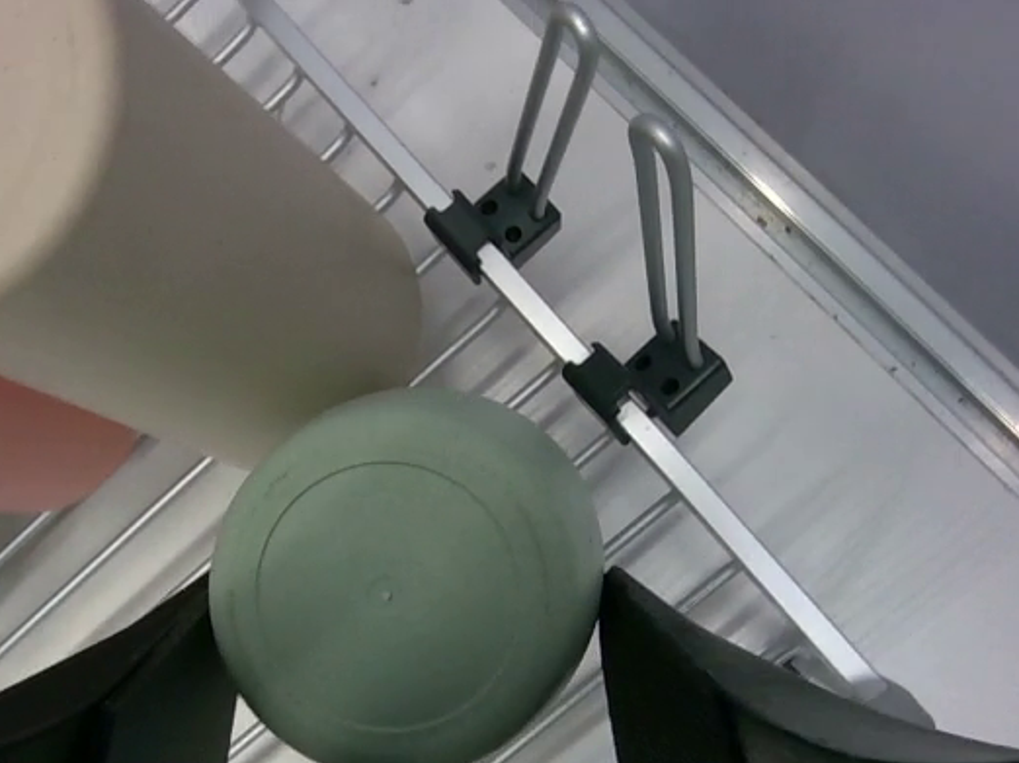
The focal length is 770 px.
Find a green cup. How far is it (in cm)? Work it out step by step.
Pixel: (405, 584)
Edge pixels: (263, 723), (549, 438)
Apparent size = sqrt((549 - 263)^2 + (723 - 438)^2) = 404 px
Actual size: about 6.3 cm
Depth = focal length * actual size / apparent size = 770 * 6.3 / 404 = 12.0 cm
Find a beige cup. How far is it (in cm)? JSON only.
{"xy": [116, 213], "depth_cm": 10.6}
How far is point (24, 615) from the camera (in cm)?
28.8
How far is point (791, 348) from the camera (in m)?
0.243
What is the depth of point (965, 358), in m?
0.239
